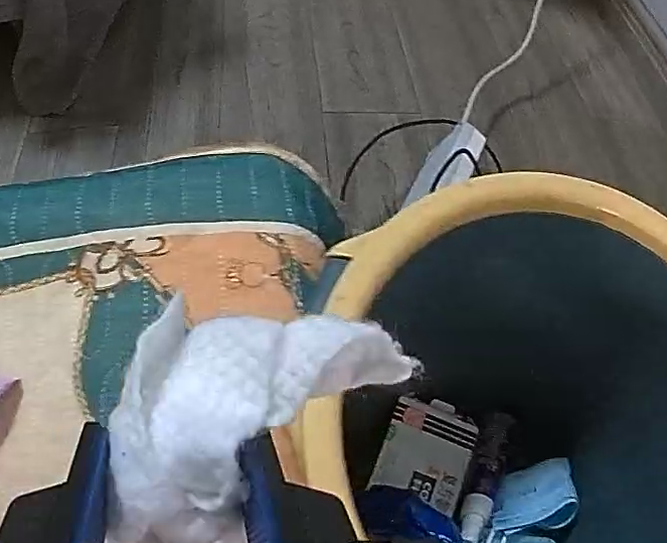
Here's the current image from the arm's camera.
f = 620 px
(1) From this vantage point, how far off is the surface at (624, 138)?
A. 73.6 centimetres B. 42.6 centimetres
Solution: A
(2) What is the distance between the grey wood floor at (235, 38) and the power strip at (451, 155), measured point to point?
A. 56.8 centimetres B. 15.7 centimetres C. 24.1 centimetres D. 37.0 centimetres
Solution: D
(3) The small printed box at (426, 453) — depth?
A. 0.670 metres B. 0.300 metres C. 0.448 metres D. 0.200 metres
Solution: C
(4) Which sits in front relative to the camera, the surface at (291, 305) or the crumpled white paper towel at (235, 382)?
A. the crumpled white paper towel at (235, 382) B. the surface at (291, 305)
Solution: A
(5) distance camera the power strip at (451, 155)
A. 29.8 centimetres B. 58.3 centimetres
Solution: B
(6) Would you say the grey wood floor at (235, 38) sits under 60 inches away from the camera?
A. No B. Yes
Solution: B
